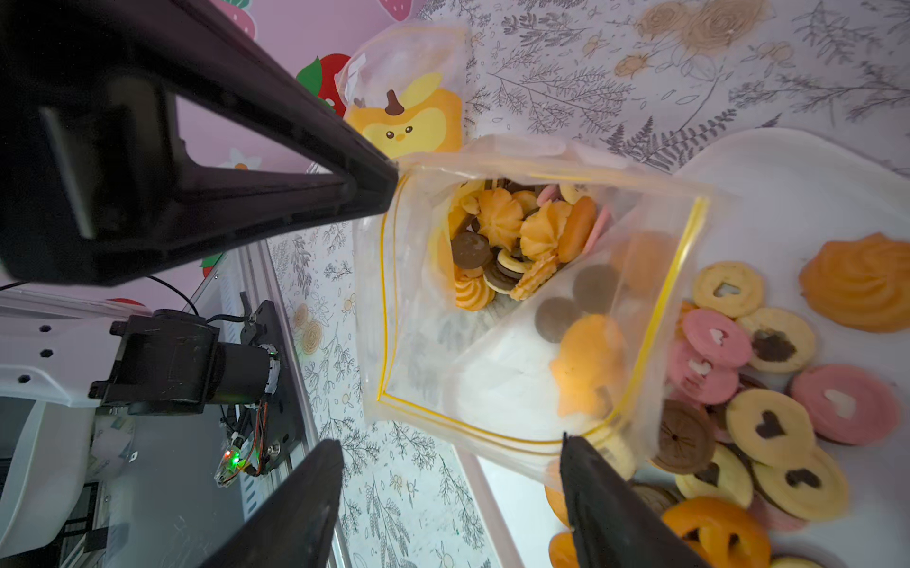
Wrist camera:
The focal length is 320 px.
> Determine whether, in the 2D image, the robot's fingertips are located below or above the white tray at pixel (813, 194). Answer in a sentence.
The robot's fingertips appear below the white tray at pixel (813, 194) in the 2D image.
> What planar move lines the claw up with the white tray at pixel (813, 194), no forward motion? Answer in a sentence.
It needs 19.1 centimeters right and 5.0 centimeters up.
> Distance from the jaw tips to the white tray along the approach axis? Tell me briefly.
Around 10.7 centimeters forward.
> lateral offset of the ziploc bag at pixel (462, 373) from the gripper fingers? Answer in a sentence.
My estimate is 0.9 centimeters right.
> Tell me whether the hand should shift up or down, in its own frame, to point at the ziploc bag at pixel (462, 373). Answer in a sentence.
It's down.
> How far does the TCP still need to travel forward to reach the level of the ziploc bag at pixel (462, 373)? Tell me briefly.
Approx. 12.9 centimeters.
